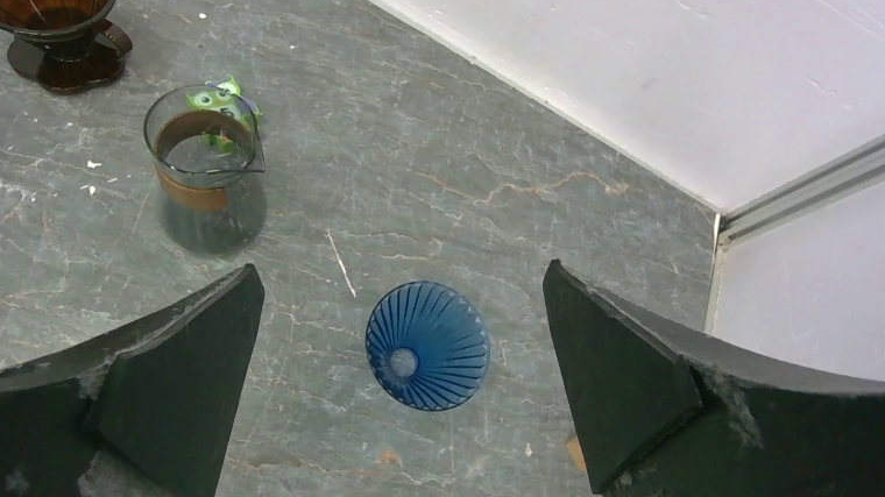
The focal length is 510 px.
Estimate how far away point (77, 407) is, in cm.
6.6
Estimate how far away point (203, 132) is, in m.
0.360
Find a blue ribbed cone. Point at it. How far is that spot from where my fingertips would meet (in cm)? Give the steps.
Where the fingertips would meet: at (402, 276), depth ~ 15.0 cm
Blue ribbed cone: at (426, 345), depth ~ 42.2 cm
Ahead = object depth - fingertip depth = 42.2 - 15.0 = 27.2 cm
Right of the fingertips ~ 1.8 cm
Down from the fingertips ~ 8.9 cm
Straight-line distance = sqrt(ahead**2 + right**2 + down**2) = sqrt(27.2**2 + 1.8**2 + 8.9**2) = 28.7 cm
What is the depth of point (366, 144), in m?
0.520
